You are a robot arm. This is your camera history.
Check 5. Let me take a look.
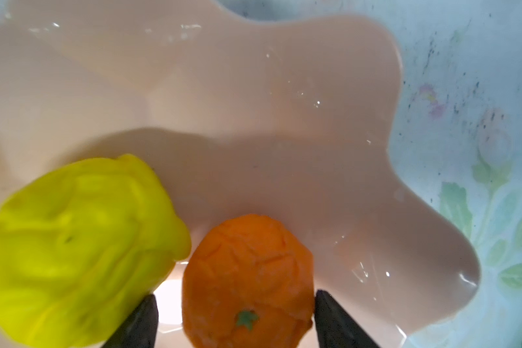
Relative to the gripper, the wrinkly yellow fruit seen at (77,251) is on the left.
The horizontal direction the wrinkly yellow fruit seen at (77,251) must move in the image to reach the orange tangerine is right.
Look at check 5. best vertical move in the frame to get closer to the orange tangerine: up
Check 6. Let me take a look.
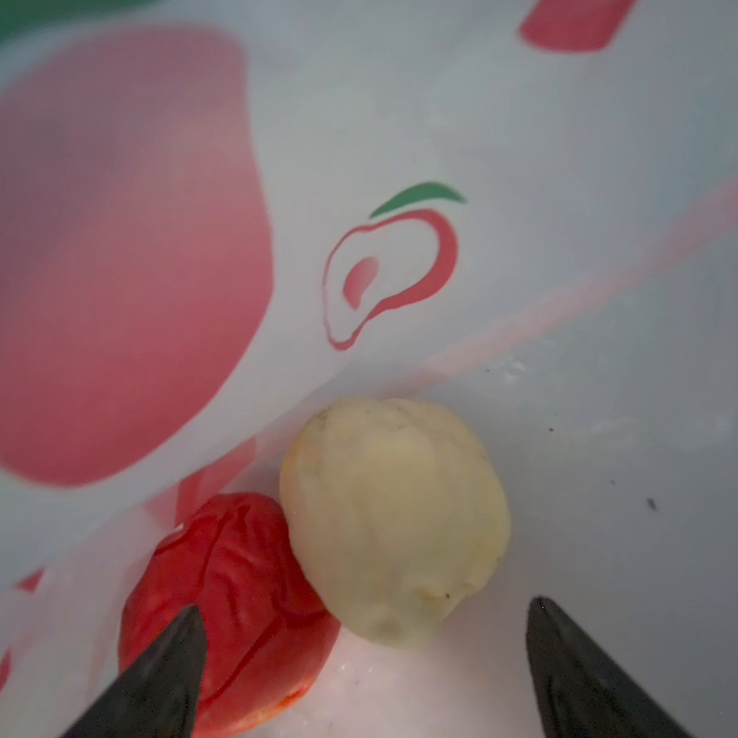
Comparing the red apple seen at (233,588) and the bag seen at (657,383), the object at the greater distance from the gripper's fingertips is the bag.
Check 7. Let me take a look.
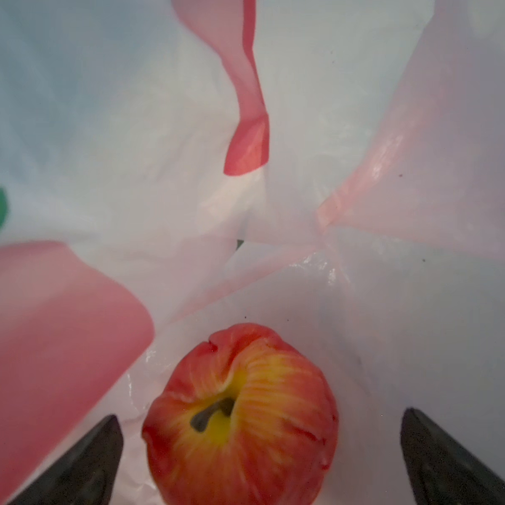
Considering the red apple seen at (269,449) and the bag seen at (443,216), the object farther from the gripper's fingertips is the bag.
